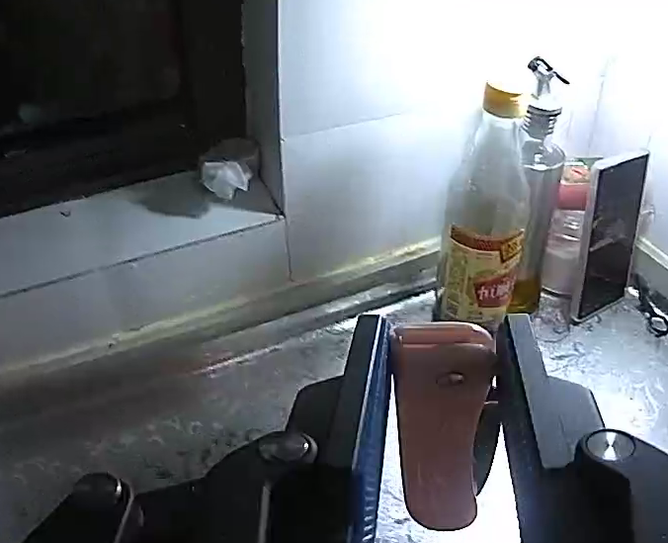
From this vantage point, how far off is the counter seen at (203,418)? Reply in plain English.
The range from the camera to the counter seen at (203,418) is 474 mm.
What depth would a depth sensor at the camera report for pixel (114,518)? Reply in plain English.
The camera is separated from pixel (114,518) by 73 mm.
I need to know if pixel (593,228) is closer than 700 mm to the camera.
Yes
Which one is closer up, pixel (331,237) or pixel (254,22)? Reply in plain English.
Looking at pixel (331,237) and pixel (254,22), the camera sits closer to pixel (254,22).
